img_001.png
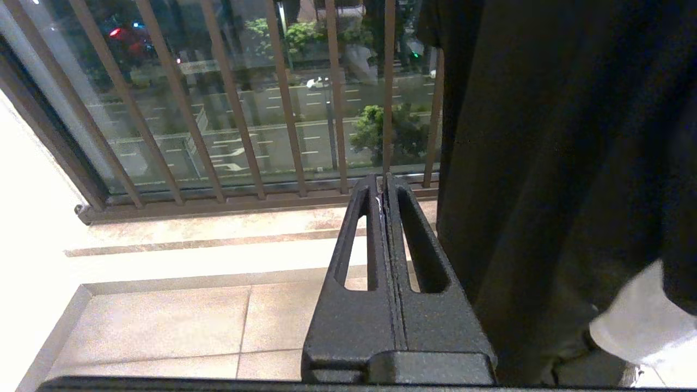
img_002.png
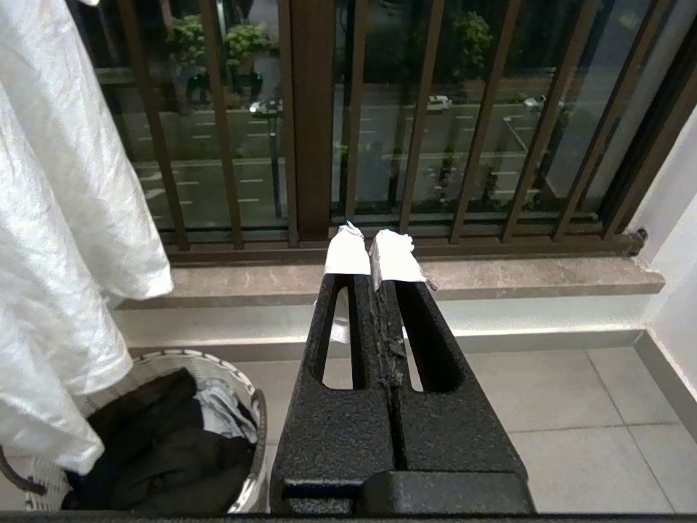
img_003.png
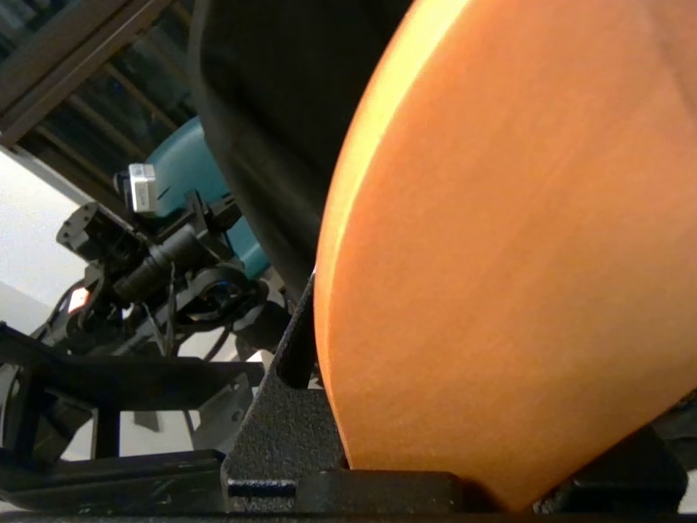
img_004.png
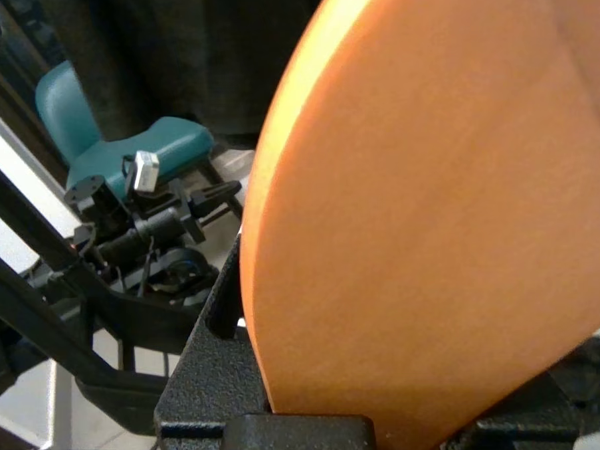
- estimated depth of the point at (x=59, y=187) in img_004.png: 57.0 inches
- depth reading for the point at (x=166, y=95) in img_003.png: 56.3 inches
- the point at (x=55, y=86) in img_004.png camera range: 48.9 inches
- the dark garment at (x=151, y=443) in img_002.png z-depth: 30.3 inches
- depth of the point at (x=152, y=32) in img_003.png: 53.0 inches
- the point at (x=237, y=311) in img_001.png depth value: 45.4 inches
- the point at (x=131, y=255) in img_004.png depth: 23.4 inches
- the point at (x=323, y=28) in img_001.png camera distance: 31.0 inches
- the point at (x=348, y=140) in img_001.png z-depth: 39.2 inches
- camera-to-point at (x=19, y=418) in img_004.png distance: 46.6 inches
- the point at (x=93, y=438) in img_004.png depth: 49.8 inches
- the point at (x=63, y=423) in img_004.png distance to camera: 51.0 inches
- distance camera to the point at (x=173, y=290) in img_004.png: 25.0 inches
